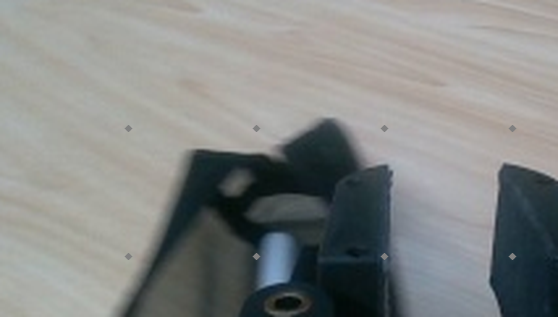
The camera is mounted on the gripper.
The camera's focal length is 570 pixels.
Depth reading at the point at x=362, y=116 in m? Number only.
0.297
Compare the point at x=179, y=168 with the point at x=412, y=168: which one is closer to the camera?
point at x=412, y=168
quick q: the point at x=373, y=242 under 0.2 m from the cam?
yes
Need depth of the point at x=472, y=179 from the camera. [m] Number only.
0.254
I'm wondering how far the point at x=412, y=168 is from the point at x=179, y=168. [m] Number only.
0.121
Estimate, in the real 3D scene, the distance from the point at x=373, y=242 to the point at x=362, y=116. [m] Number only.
0.224
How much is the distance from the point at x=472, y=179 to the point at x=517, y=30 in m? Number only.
0.105
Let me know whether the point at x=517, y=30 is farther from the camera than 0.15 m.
yes
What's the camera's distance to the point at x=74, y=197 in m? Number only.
0.319
